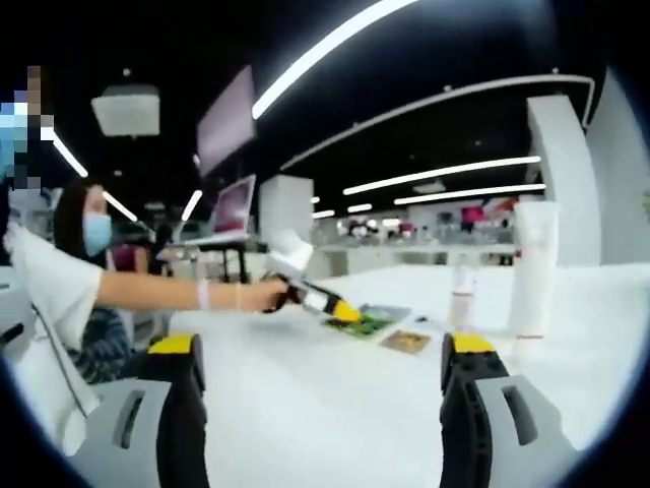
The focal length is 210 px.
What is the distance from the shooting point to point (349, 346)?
0.295 metres

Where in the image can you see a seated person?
(71, 295)

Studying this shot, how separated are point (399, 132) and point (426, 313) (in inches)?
142.51

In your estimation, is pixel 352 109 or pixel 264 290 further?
pixel 352 109

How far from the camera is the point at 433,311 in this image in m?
0.400

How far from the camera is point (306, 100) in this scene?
2596 millimetres

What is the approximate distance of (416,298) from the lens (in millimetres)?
510

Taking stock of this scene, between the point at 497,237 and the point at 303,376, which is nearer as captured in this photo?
the point at 303,376

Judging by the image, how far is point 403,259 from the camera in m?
2.790

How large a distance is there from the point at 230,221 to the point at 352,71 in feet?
7.816

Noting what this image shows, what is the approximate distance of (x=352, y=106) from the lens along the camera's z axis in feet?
8.764

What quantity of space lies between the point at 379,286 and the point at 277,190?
13.810 feet

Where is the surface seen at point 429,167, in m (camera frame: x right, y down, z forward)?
(2.310, -1.647, 4.089)

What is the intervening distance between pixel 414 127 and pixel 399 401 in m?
3.741

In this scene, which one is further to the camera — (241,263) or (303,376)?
(241,263)

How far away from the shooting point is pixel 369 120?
2823 millimetres

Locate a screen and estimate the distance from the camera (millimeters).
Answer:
[225,124], 772 millimeters

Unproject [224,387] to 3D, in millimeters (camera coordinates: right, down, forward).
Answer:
(-108, 160, 181)

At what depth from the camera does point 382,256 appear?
2894 millimetres
